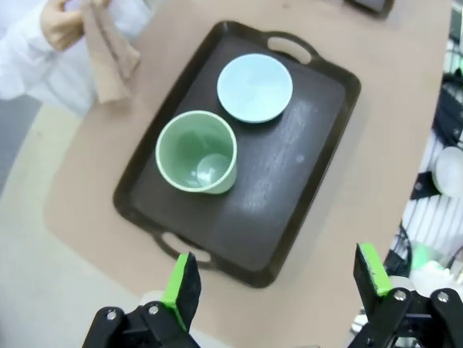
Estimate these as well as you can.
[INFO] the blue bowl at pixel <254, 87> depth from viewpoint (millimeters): 433
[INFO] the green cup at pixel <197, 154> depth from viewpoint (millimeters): 424
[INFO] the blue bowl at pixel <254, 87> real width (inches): 4.5
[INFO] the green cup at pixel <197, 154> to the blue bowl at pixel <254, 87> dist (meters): 0.132
